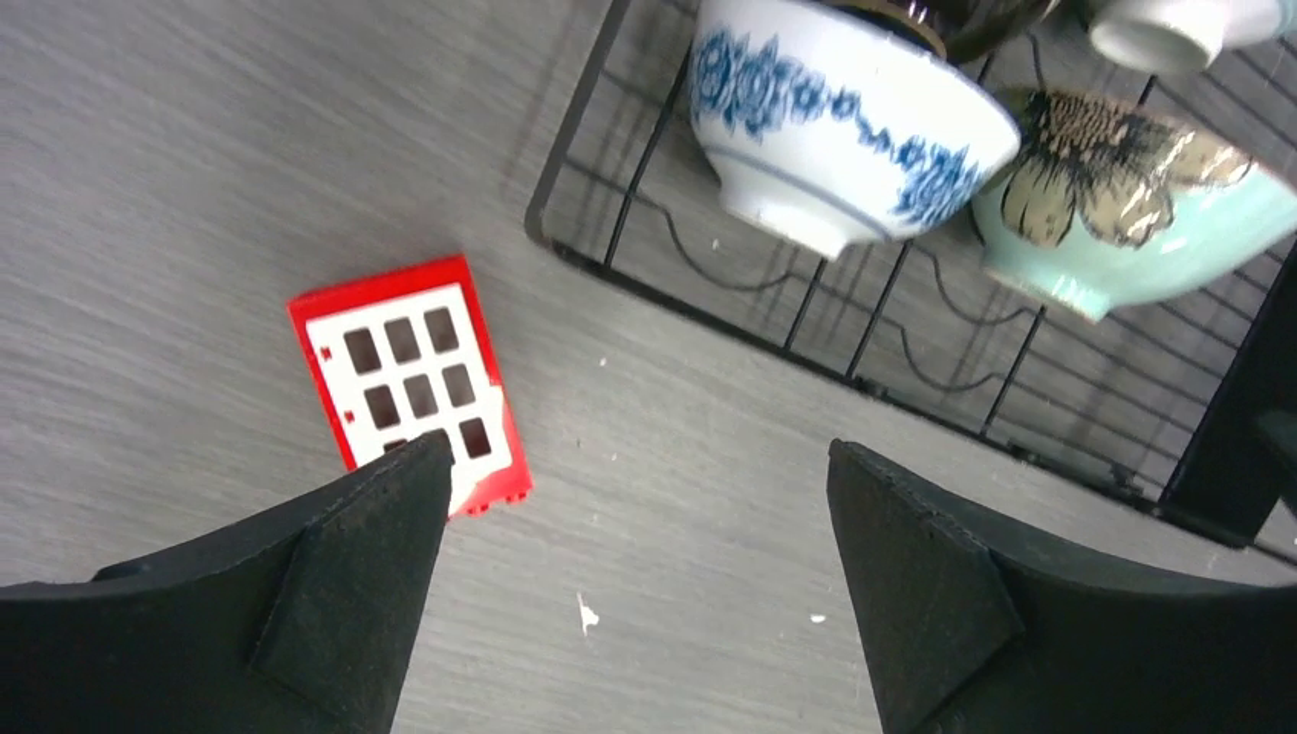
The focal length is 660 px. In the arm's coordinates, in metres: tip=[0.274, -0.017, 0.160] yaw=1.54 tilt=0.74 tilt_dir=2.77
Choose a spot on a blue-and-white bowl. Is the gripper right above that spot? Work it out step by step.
Blue-and-white bowl: at (843, 138)
Where the gripper would land: (541, 354)
Error right in the image: about 0.071 m
Error up in the image: about 0.076 m
Image right, in the arm's axes = (cos(yaw), sin(yaw)) = (cos(1.54), sin(1.54)) = (0.031, 1.000)
Image up, in the arm's axes = (-sin(yaw), cos(yaw)) = (-1.000, 0.031)
Move = error right * image right + error up * image up = 0.071 * (0.031, 1.000) + 0.076 * (-1.000, 0.031) = (-0.074, 0.073) m
Goal = tip + move = (0.274, -0.017) + (-0.074, 0.073) = (0.200, 0.056) m
Length of the move = sqrt((-0.074)^2 + 0.073^2) = 0.104 m
Lined up (within 0.02 m)? 0.104 >= 0.02, so no
